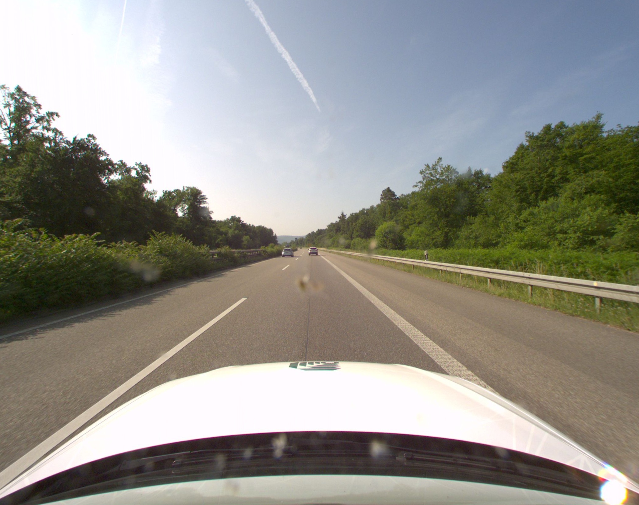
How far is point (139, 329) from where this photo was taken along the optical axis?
5.90m

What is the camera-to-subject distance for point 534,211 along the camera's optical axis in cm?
2953

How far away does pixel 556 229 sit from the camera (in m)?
27.3

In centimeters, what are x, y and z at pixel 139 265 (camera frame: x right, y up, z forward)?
(-695, -50, 1152)

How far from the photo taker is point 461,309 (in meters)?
7.58

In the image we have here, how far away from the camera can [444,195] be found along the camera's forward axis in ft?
137

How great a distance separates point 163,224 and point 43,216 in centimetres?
2804

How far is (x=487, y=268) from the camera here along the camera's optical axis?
12.8 m

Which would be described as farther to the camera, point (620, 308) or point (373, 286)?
point (373, 286)

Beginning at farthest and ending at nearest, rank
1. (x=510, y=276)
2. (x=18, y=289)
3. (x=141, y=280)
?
(x=141, y=280) → (x=510, y=276) → (x=18, y=289)

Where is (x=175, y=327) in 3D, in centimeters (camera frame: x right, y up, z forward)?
(-286, -147, 599)

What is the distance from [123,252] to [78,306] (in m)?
3.91

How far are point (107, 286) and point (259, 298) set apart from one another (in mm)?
4847

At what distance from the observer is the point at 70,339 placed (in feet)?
16.6

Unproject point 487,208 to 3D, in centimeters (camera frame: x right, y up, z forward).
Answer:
(2366, 612, 4389)

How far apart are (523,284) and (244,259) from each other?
25.2 m

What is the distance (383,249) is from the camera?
111 feet

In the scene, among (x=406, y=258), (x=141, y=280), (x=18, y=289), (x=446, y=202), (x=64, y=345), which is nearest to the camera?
(x=64, y=345)

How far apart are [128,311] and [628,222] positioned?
29.5m

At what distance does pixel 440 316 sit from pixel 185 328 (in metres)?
5.31

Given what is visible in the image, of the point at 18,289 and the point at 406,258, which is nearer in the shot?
the point at 18,289

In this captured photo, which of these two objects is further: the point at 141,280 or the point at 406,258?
the point at 406,258

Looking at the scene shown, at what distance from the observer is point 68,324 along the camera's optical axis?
6.22 metres
